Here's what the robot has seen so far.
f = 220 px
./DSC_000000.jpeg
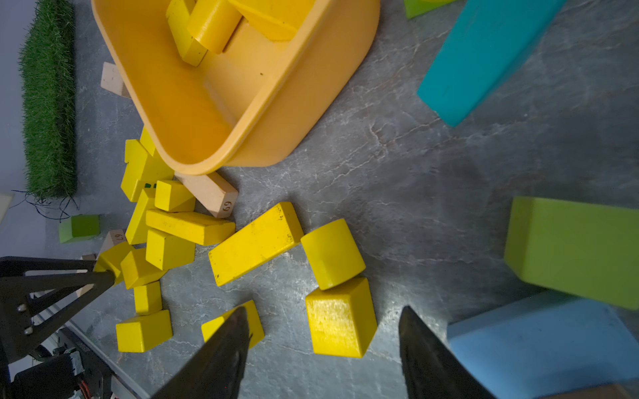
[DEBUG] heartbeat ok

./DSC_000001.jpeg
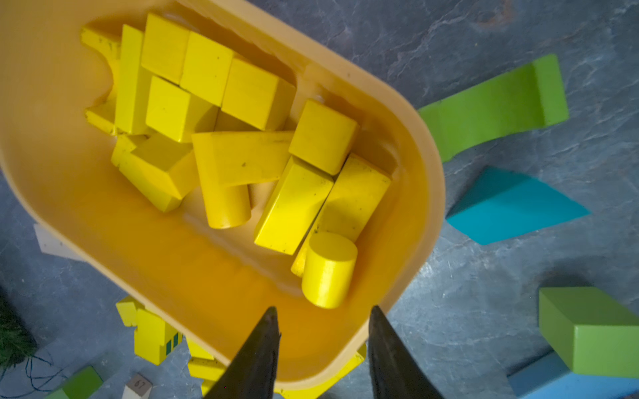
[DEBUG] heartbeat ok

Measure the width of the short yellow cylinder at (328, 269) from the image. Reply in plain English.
Close to 28 mm.

